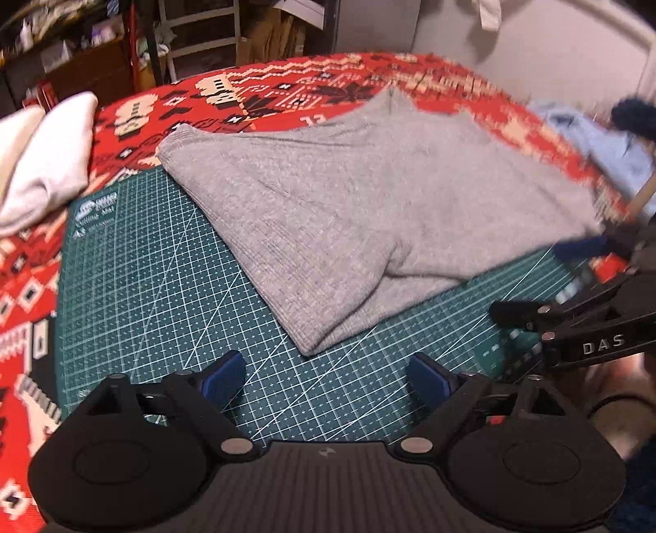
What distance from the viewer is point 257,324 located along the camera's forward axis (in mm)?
176

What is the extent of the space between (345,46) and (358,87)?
4.606 feet

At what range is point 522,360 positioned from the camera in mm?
172

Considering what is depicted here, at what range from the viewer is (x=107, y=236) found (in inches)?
7.90

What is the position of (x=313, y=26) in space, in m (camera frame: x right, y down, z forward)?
(-0.083, -1.440, 1.238)

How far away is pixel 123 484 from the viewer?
0.123 ft

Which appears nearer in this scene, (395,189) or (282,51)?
(395,189)

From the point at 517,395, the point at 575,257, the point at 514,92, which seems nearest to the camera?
the point at 517,395

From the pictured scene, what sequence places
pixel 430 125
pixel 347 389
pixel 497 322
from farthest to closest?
pixel 430 125, pixel 497 322, pixel 347 389

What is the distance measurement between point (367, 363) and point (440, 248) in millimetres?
99

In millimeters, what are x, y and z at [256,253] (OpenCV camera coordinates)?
(-45, -20, 185)

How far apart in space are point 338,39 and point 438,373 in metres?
1.78

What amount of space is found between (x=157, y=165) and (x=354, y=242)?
0.22 metres

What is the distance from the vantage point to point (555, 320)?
0.418 ft

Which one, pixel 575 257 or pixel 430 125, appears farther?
pixel 430 125

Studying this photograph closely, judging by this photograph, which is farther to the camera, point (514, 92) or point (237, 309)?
point (514, 92)

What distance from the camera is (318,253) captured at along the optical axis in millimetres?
190

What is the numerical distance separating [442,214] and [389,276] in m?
0.08

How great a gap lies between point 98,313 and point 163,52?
1.69 m

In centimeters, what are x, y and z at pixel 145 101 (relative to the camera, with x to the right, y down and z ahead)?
(-27.5, -27.8, 33.6)

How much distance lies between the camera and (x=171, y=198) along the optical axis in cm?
22.4

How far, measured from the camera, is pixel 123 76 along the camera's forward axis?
103.5 cm

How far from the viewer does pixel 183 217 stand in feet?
0.70
